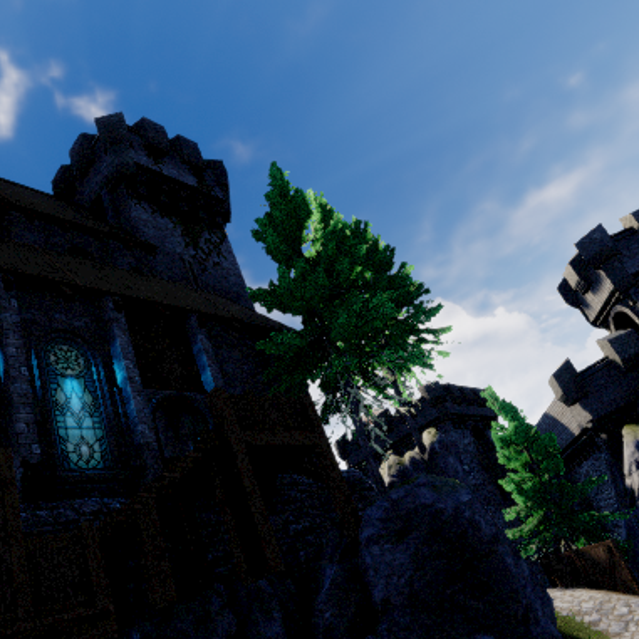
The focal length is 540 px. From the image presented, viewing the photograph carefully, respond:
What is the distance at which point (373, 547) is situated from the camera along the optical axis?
11.7m

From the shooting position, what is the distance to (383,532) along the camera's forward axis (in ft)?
39.0

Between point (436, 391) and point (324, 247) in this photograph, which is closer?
point (324, 247)

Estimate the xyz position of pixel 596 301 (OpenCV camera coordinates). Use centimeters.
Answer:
(1624, -92, 3373)

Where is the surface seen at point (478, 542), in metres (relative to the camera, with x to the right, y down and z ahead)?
(3.62, 5.12, 12.20)

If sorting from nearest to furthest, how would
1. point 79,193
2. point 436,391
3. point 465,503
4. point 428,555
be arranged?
point 428,555
point 465,503
point 79,193
point 436,391

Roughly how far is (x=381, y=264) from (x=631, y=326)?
743 inches

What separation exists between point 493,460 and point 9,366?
39.0 meters

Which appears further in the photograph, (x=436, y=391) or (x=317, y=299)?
(x=436, y=391)

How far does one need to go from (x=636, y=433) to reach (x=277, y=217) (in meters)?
20.6

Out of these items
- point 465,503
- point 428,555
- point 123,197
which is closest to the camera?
point 428,555

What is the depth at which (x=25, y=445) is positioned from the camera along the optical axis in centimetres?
1055

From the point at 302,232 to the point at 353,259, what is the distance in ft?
8.12

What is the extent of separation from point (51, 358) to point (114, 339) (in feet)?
6.04

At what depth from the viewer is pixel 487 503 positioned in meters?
40.4

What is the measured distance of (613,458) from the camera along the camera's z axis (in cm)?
2914

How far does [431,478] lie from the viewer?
518 inches

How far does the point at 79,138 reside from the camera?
27.0 meters

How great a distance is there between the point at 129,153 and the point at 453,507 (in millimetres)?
21606

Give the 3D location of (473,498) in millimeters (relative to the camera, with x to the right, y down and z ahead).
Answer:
(3620, 4276, 12718)

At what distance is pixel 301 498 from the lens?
15601 mm

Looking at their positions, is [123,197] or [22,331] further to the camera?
[123,197]

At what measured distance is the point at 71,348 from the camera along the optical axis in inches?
533
